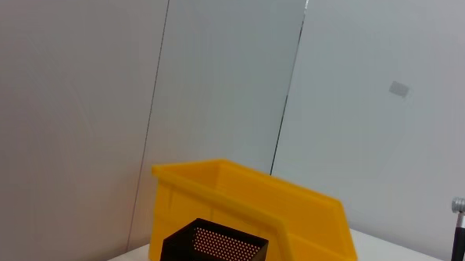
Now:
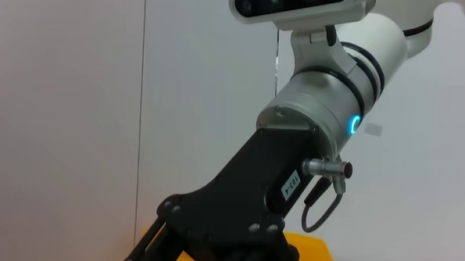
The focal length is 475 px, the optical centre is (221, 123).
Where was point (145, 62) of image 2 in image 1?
out of view
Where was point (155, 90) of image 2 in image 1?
[181, 14]
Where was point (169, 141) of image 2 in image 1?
[187, 73]
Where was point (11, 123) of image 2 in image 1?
[23, 29]
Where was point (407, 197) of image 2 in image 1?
[421, 164]
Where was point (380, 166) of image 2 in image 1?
[399, 128]
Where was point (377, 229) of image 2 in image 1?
[383, 192]
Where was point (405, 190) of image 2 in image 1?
[420, 157]
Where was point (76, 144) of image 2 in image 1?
[91, 62]
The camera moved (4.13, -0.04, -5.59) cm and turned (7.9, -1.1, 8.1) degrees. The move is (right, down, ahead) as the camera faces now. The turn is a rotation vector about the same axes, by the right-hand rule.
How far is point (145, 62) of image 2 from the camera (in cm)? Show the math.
Match in image 1: out of view, so can't triangulate
Depth by eye ~ 65.3 cm
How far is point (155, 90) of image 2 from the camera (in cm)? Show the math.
Match in image 1: (181, 14)
Lens distortion: small
Corrected for the turn = (181, 14) rotated by (-7.9, 1.1, -8.1) degrees = (181, 87)
Disparity in x = 181 - 155 = 26 px
Pixels from centre = 181 - 221 = -40 px
Depth = (focal length * move right - pixels from centre * move ahead) / disparity = (475 * 4.13 - (-40) * (-5.59)) / 26 = (1961.75 - 223.6) / 26 = 1738.15 / 26 = 66.9 cm
